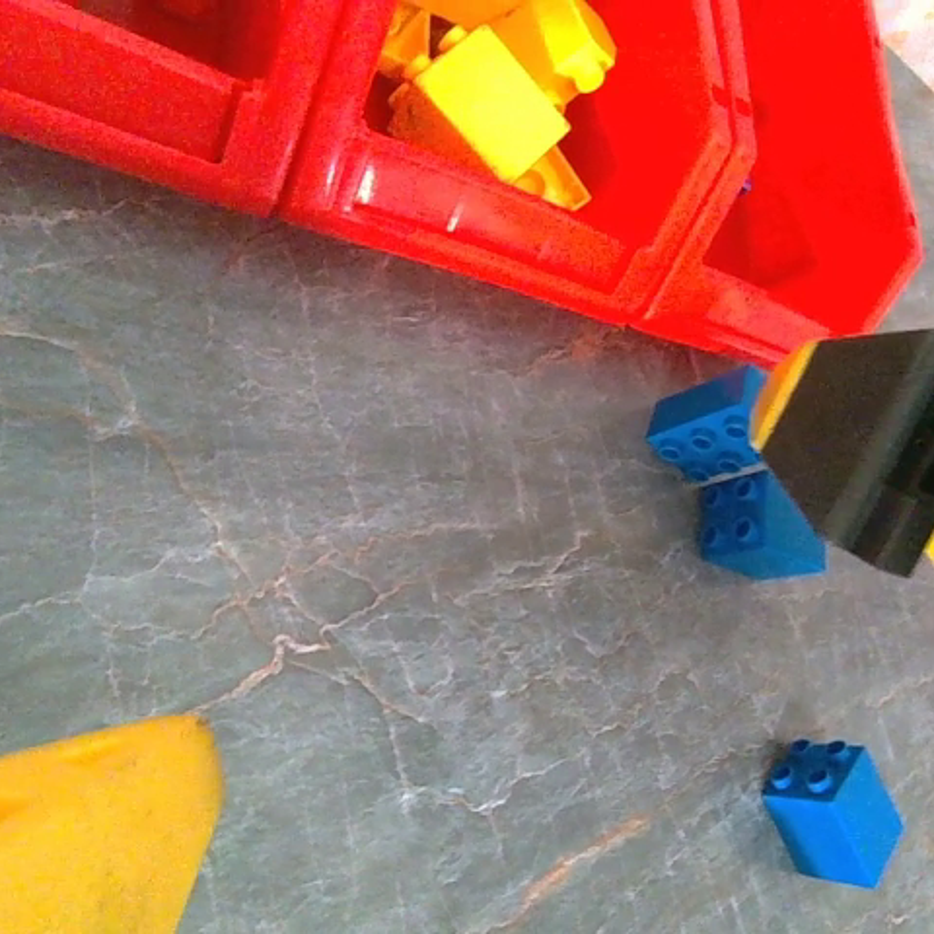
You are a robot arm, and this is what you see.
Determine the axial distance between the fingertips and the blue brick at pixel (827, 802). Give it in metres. About 0.124 metres
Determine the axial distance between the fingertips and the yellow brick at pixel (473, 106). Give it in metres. About 0.172 metres
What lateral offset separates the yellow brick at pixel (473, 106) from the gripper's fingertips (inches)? Left 1.3 inches
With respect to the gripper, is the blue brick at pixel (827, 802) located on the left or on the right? Right
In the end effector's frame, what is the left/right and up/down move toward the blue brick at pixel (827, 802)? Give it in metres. Right 0.086 metres; down 0.153 metres
